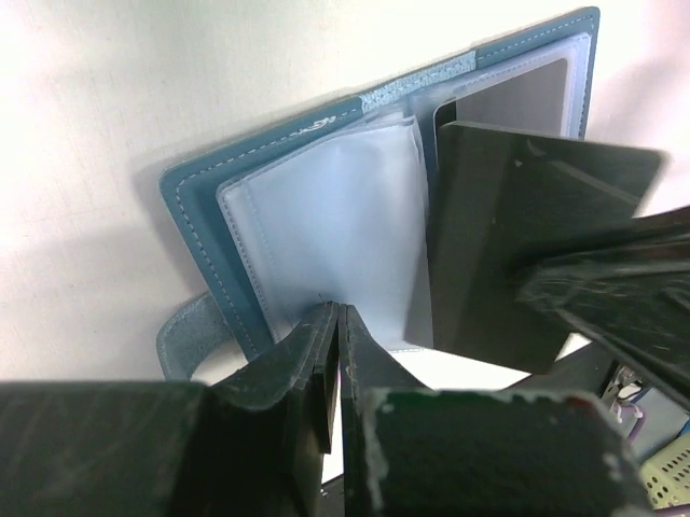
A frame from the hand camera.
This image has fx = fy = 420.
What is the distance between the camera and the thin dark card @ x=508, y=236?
12.7 cm
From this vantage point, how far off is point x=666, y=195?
23.9 cm
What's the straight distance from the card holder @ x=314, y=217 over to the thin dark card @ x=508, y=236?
5.9 cm
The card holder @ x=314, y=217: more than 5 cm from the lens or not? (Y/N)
Y
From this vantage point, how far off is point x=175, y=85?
9.5 cm
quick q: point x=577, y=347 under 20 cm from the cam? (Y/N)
N
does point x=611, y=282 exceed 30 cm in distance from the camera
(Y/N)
N
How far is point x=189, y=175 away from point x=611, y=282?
11.0 cm
